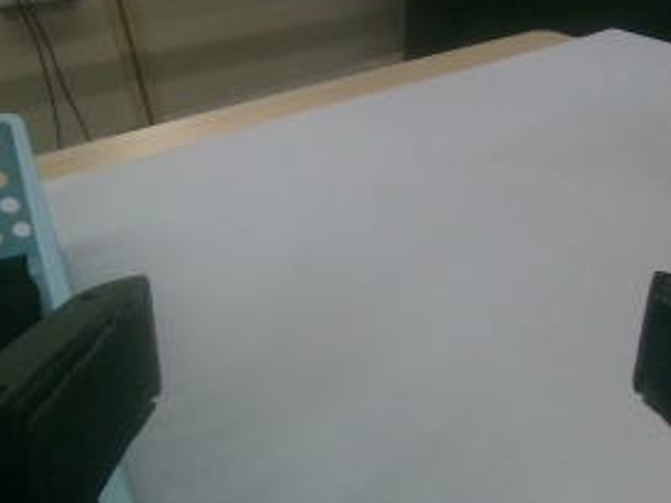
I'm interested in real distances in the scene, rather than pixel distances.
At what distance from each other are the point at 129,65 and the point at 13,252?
1.257 metres

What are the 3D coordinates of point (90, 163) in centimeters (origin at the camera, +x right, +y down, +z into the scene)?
(-20.6, -7.3, 45.4)

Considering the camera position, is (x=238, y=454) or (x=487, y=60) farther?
(x=487, y=60)

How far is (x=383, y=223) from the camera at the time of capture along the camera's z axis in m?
0.330

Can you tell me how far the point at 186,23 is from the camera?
1442 millimetres

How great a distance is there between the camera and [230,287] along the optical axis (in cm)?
28.8

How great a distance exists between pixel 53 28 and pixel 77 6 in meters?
0.078

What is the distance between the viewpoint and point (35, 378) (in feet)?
0.209

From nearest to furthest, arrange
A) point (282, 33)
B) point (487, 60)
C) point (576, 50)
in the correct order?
point (576, 50)
point (487, 60)
point (282, 33)

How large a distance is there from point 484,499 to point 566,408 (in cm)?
5.7

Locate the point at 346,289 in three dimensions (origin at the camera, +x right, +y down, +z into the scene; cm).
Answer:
(0.6, 2.0, 28.3)

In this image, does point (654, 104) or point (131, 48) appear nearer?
point (654, 104)

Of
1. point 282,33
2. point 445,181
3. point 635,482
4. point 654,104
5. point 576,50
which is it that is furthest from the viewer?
point 282,33

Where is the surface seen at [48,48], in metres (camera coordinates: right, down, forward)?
(-0.673, -0.476, 1.270)

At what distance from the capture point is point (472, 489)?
194mm

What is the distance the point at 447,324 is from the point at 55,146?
138.2 cm

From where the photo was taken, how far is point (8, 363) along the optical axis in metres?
0.066

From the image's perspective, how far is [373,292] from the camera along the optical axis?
281 millimetres

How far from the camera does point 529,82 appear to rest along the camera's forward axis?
1.658ft

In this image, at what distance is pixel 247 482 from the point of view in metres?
0.200

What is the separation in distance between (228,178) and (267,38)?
135.2cm

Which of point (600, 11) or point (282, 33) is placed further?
point (282, 33)

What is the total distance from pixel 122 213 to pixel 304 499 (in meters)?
0.233
